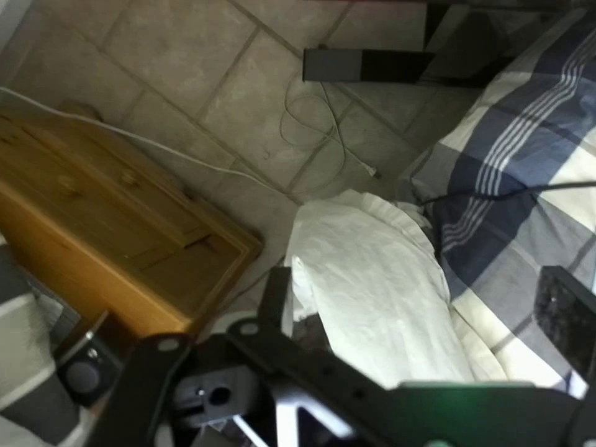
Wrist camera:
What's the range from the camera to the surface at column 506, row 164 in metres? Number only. 0.58
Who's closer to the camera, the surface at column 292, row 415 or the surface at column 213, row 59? surface at column 292, row 415
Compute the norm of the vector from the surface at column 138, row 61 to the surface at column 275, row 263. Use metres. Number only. 0.66
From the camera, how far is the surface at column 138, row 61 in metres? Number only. 1.26
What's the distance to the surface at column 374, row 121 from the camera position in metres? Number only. 1.19
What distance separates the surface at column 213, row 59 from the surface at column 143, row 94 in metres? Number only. 0.22
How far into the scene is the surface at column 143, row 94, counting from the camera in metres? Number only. 1.27
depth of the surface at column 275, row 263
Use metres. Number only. 1.30
